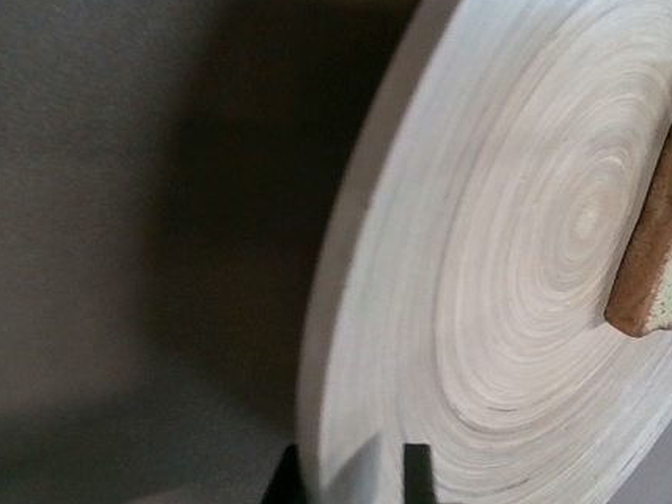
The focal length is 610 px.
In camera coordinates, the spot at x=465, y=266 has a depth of 17 centimetres.
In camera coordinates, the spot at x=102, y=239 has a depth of 13 centimetres.
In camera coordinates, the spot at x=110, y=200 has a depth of 12 centimetres.
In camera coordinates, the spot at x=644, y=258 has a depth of 23 centimetres.
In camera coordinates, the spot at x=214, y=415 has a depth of 16 centimetres.
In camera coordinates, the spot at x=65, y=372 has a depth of 13 centimetres.
